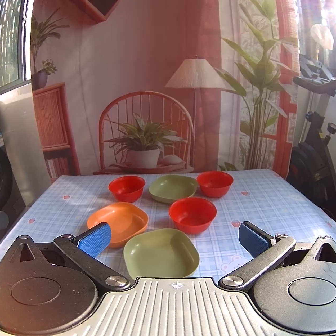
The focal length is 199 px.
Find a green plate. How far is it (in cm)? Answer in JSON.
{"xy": [172, 188], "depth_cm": 67.3}
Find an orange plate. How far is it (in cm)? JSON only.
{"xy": [118, 219], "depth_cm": 53.0}
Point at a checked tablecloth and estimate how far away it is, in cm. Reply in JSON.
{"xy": [263, 203], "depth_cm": 57.8}
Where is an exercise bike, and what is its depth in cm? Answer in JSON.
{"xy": [321, 140], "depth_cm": 74.9}
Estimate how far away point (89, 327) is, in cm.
3.5
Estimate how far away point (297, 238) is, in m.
0.429
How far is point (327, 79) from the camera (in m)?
0.678
